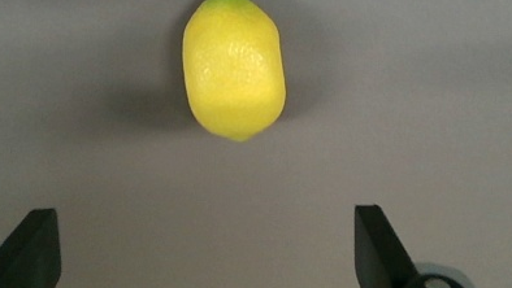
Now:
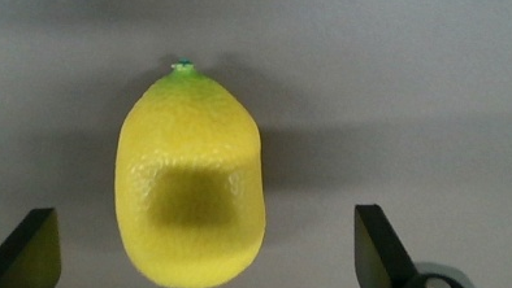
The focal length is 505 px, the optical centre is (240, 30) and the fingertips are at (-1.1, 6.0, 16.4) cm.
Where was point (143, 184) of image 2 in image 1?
[204, 62]
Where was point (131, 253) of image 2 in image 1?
[198, 111]
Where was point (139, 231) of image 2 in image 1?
[203, 93]
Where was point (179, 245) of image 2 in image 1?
[231, 102]
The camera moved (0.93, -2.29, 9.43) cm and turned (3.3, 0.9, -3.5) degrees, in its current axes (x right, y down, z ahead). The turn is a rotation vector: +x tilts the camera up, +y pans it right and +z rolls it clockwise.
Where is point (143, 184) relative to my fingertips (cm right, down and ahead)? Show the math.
In image 1: (204, 62)
Lens distortion: small
Without the rotation = (204, 62) rotated by (-3.3, -0.9, 3.5) degrees = (193, 89)
Parallax in y = 89 − 184 = -95 px
Pixels from centre = 89 − 30 = 59 px
Depth = (focal length × move down − pixels from centre × move ahead) ÷ parallax = (505 × (-2.29) − 59 × 9.43) ÷ (-95) = (-1156.45 − 556.37) ÷ (-95) = -1712.82 ÷ (-95) = 18.0 cm
Right of the camera = (x − centre x) × depth ÷ focal length = (143 − 240) × 18.0 ÷ 505 = -3.5 cm
Down from the camera = (y − centre y) × depth ÷ focal length = (184 − 30) × 18.0 ÷ 505 = 5.5 cm
Offset = (right, down, depth) − fingertips = (-3.5, 5.5, 18.0) − (-1.1, 6.0, 16.4) = (-2.4, -0.5, 1.6) cm
Between the fingers? no
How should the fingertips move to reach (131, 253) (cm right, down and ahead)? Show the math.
In image 1: (198, 111)
Lens distortion: small
Without the rotation = (198, 111) rotated by (-3.3, -0.9, 3.5) degrees = (184, 138)
Parallax in y = 138 − 253 = -115 px
Pixels from centre = 138 − 30 = 108 px
Depth = (focal length × move down − pixels from centre × move ahead) ÷ parallax = (505 × (-2.29) − 108 × 9.43) ÷ (-115) = (-1156.45 − 1018.44) ÷ (-115) = -2174.89 ÷ (-115) = 18.9 cm
Right of the camera = (x − centre x) × depth ÷ focal length = (131 − 240) × 18.9 ÷ 505 = -4.1 cm
Down from the camera = (y − centre y) × depth ÷ focal length = (253 − 30) × 18.9 ÷ 505 = 8.3 cm
Offset = (right, down, depth) − fingertips = (-4.1, 8.3, 18.9) − (-1.1, 6.0, 16.4) = (-3.0, 2.3, 2.5) cm
Between the fingers? no
